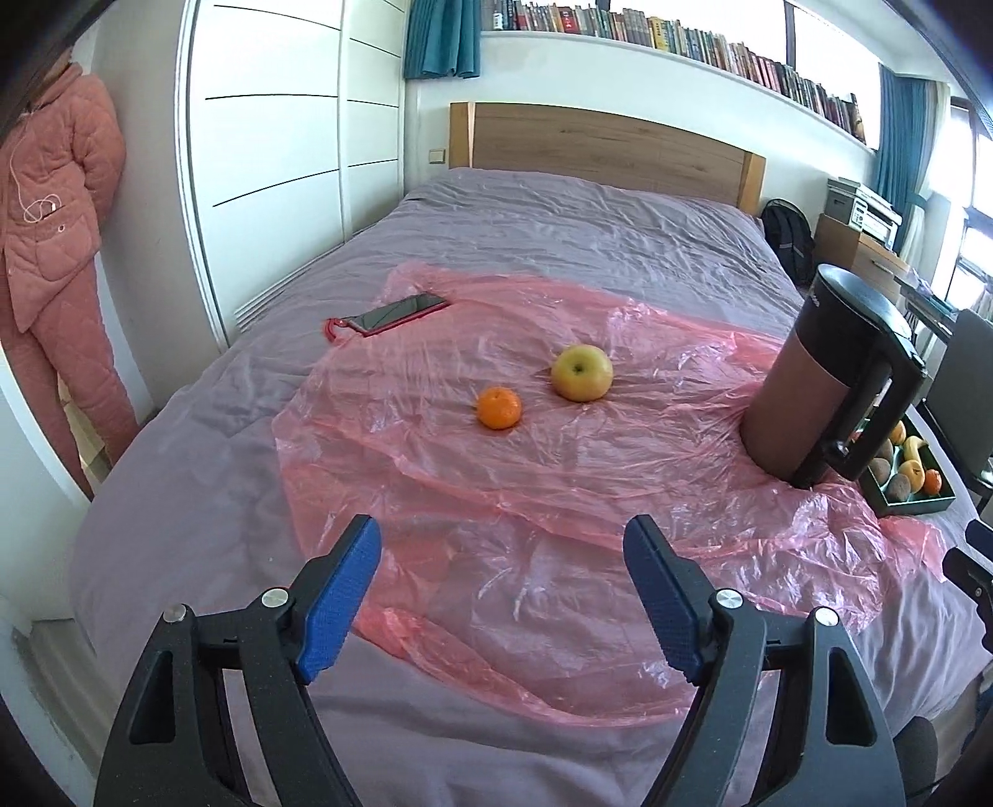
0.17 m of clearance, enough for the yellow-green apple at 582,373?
Yes
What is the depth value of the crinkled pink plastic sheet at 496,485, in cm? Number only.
33.2
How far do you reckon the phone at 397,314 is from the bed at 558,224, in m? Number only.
0.742
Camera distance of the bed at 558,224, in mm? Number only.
1065
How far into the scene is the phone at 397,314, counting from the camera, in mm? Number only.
577
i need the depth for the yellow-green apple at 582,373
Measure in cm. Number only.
41.3
